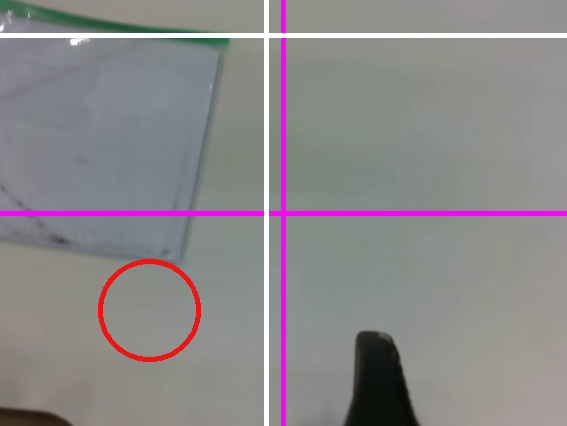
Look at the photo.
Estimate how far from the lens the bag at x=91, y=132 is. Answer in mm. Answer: Close to 509 millimetres.
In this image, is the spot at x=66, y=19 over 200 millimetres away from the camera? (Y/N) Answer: Y
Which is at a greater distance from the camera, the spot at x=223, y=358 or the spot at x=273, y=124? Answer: The spot at x=273, y=124 is deeper.
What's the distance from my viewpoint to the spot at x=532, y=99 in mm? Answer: The depth is 546 millimetres.
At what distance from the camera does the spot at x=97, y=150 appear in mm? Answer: I'd estimate 503 millimetres.
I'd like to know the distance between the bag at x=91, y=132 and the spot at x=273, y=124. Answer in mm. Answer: That's roughly 166 millimetres.
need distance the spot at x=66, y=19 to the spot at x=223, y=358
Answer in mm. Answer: About 365 millimetres, straight-line.
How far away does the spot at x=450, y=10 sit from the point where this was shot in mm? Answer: Approximately 579 millimetres.
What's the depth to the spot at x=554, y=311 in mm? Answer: It's about 473 millimetres away.
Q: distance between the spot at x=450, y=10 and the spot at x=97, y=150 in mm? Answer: Somewhere around 379 millimetres.
